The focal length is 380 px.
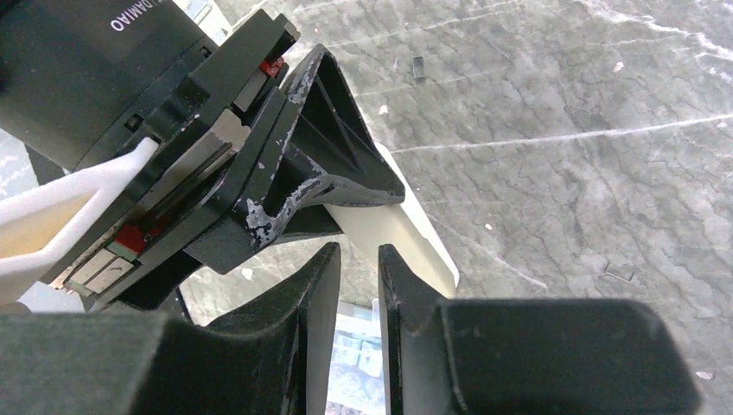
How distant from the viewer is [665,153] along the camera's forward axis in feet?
0.62

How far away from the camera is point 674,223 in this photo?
0.19 metres

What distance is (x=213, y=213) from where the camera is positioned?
0.10 m

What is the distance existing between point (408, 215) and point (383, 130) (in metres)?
0.07

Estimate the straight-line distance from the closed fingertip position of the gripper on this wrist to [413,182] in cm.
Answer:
9.9

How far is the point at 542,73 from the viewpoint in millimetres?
208

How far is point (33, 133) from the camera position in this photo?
10.0 cm

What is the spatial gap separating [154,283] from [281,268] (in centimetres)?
16.4

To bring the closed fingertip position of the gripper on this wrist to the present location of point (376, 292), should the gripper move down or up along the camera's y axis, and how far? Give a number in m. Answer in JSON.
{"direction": "down", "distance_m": 0.039}

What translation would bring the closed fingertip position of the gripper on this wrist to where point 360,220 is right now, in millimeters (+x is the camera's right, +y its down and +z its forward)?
(0, -11, 36)

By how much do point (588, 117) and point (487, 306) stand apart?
207 millimetres

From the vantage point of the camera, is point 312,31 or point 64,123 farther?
point 312,31

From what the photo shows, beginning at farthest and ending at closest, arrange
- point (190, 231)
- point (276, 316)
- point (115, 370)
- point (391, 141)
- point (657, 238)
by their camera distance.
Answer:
point (391, 141) → point (657, 238) → point (190, 231) → point (276, 316) → point (115, 370)

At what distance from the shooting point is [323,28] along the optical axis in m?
0.25

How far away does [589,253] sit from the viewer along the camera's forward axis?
0.672 feet

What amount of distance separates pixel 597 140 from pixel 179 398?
22.3 cm

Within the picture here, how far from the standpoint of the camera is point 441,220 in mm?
233

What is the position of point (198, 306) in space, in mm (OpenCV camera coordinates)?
(-145, 83, 308)

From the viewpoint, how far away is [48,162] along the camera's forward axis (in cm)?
36.1

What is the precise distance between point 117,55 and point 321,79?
78 millimetres

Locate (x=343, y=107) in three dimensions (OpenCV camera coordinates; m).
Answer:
(-0.013, -0.044, 0.167)

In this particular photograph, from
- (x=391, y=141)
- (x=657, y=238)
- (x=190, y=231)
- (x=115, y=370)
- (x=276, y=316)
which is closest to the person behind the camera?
(x=115, y=370)

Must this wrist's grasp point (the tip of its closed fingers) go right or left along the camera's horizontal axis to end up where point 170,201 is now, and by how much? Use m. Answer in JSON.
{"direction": "left", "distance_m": 0.053}

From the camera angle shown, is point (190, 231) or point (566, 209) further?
point (566, 209)

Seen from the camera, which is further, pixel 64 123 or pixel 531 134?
pixel 531 134

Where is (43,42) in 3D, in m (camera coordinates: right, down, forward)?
(-0.080, -0.039, 0.090)

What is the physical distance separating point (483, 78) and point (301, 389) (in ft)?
0.65
